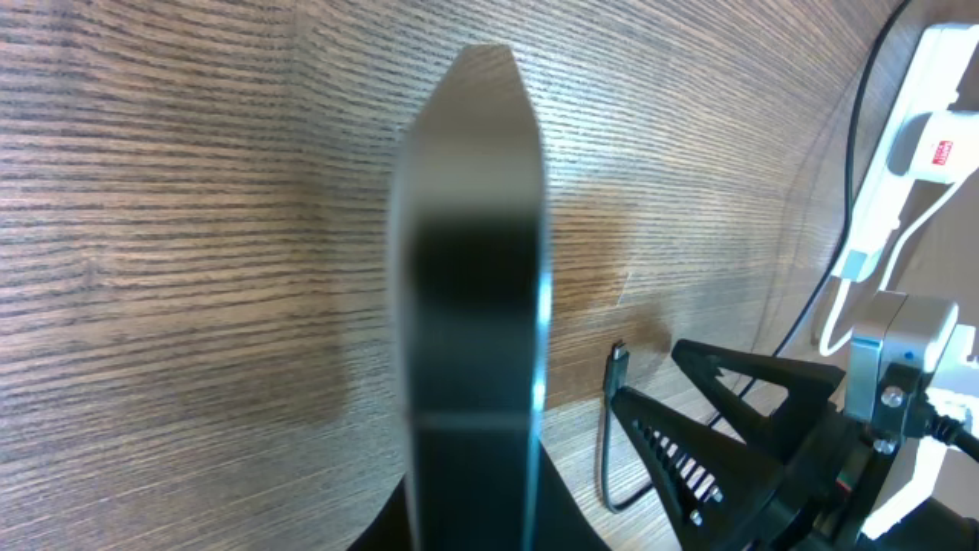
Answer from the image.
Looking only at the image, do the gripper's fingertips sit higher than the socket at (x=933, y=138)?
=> no
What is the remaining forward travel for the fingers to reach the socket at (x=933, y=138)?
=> about 11.5 inches
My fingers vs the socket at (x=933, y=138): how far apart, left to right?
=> 12.6 inches to the right
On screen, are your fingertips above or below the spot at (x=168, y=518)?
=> above
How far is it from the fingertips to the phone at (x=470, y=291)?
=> about 2.2 inches
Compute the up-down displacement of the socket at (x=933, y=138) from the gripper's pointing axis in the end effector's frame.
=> 0.2 inches up
